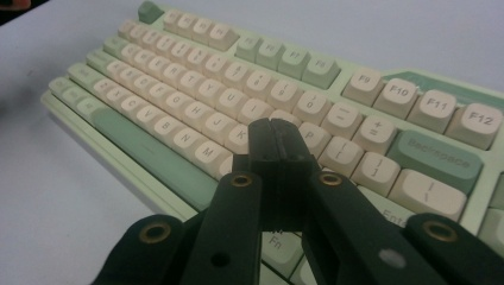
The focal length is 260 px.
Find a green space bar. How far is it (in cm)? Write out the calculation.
Pixel: (188, 181)
Edge pixels: (145, 167), (161, 144)
Apparent span = sqrt((161 - 145)**2 + (167 - 144)**2) = 28 px
Real span ~ 1.6 cm
Depth = focal length * real span / apparent span = 260 * 1.6 / 28 = 14.9 cm
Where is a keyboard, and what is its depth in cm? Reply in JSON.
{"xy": [162, 96], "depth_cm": 17.3}
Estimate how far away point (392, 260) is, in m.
0.048
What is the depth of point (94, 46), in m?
0.277
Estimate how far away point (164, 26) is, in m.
0.219
